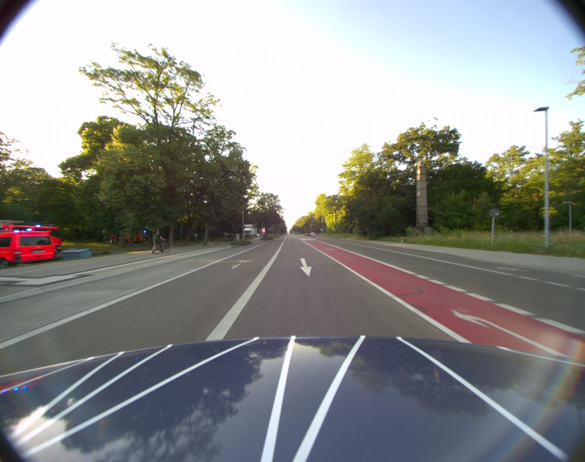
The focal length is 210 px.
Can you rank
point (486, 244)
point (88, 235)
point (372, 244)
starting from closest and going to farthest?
point (486, 244)
point (372, 244)
point (88, 235)

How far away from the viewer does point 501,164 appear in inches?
2032

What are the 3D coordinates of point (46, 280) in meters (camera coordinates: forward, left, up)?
(7.51, 9.05, -1.74)

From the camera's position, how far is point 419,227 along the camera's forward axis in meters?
29.9

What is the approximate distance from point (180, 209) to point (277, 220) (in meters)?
26.8

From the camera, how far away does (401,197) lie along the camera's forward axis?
103 ft

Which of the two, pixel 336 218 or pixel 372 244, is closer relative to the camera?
pixel 372 244

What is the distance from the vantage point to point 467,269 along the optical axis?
912 cm

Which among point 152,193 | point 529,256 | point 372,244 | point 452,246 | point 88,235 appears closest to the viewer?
point 529,256

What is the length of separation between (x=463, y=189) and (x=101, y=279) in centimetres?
3794

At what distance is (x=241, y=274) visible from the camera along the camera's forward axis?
8535 millimetres

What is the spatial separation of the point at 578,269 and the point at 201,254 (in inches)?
846

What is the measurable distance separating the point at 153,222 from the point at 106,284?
15594 millimetres

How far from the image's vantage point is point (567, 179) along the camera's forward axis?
121 feet

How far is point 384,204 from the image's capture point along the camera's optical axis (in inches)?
1210

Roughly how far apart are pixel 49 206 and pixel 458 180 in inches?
2522

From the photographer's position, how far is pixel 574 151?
3453 centimetres

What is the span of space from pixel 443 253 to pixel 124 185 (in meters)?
28.1

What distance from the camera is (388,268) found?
9045mm

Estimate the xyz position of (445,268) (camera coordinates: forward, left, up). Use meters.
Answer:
(9.02, -6.68, -1.55)

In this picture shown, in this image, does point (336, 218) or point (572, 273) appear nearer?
point (572, 273)

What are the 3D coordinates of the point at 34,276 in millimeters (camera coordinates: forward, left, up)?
(8270, 10450, -1727)

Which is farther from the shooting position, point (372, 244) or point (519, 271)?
point (372, 244)
